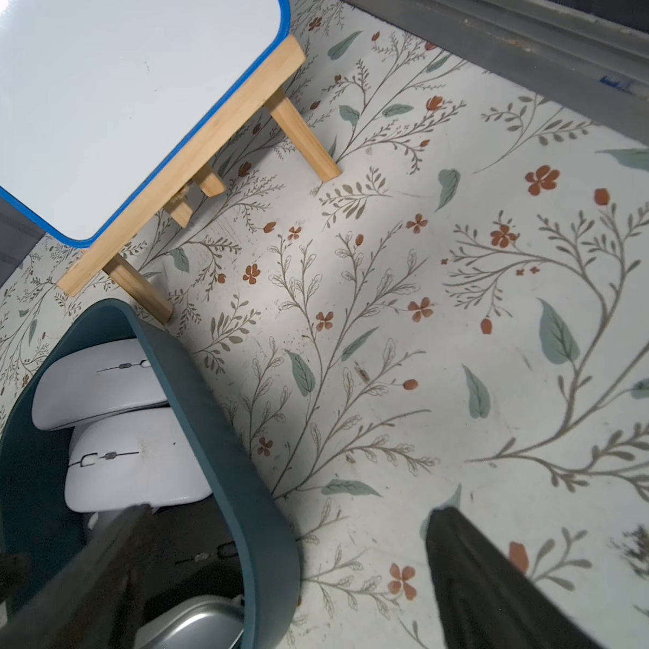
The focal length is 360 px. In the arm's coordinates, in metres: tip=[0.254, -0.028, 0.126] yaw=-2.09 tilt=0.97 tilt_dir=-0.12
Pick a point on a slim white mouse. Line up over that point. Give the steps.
Slim white mouse: pixel (101, 382)
Spot straight below the gripper: (406, 506)
Error right in the image: about -0.196 m
Error up in the image: about 0.071 m
Image right, in the arm's axes = (cos(yaw), sin(yaw)) = (cos(-2.09), sin(-2.09)) = (-0.496, -0.868)
Image up, in the arm's axes = (-sin(yaw), cos(yaw)) = (0.868, -0.496)
Move = error right * image right + error up * image up = -0.196 * (-0.496, -0.868) + 0.071 * (0.868, -0.496) = (0.159, 0.135) m
Goal = tip + move = (0.254, -0.028) + (0.159, 0.135) = (0.413, 0.107) m
Distance to move = sqrt(0.159^2 + 0.135^2) = 0.209 m
Lined up already (within 0.02 m)? 0.209 >= 0.02, so no
